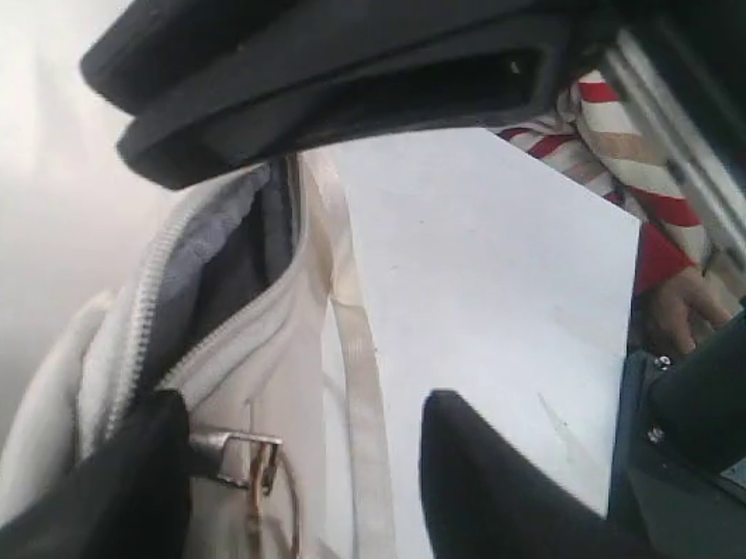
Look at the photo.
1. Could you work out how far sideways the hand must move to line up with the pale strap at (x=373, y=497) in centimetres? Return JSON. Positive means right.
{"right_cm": 3.7}
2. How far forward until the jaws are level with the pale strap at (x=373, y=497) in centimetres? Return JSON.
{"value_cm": 17.8}
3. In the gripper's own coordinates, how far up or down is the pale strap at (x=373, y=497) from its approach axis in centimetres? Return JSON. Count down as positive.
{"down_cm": 16.0}
